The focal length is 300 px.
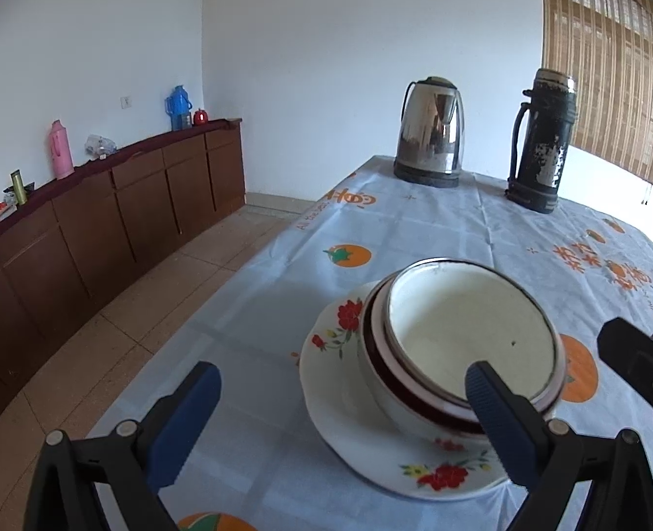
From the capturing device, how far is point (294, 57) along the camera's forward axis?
5.802 ft

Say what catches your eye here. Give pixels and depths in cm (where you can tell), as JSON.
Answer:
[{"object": "brown sideboard", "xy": [106, 219], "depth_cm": 136.3}, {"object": "steel kettle", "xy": [431, 133], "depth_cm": 57.3}, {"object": "bamboo blind", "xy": [609, 57]}, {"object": "worn black thermos", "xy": [541, 141], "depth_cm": 47.6}]

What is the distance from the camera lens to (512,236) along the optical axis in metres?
0.43

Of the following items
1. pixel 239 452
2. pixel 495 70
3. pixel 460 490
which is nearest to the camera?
pixel 460 490

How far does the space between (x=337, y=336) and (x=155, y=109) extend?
2.48 metres

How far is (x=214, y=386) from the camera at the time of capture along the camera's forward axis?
101mm

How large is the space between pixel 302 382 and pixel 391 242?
0.27 meters

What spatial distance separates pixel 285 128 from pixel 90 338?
1.95 metres

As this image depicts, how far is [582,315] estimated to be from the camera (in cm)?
26.5

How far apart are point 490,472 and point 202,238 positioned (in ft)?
7.47

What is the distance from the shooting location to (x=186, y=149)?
179.4 cm

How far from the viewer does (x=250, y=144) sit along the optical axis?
2.30m

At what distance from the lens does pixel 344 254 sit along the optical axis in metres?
0.37

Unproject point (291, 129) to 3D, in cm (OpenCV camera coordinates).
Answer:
(-27.6, -102.7, 209.3)

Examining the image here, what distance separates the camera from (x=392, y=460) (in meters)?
0.13

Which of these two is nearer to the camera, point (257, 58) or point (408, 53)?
point (408, 53)

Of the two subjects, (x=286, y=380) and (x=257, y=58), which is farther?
(x=257, y=58)

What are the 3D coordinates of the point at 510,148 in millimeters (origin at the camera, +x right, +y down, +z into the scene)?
(1140, -755, 1521)
